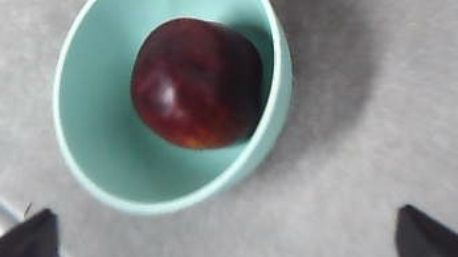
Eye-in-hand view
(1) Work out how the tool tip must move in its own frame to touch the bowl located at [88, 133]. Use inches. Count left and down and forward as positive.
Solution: [2.6, 2.2, 6.1]
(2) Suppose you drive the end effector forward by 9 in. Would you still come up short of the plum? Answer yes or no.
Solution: no
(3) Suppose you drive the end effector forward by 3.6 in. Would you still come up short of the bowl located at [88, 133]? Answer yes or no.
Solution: yes
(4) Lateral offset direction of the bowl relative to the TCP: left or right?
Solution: left
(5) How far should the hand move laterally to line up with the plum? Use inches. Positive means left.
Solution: 0.5
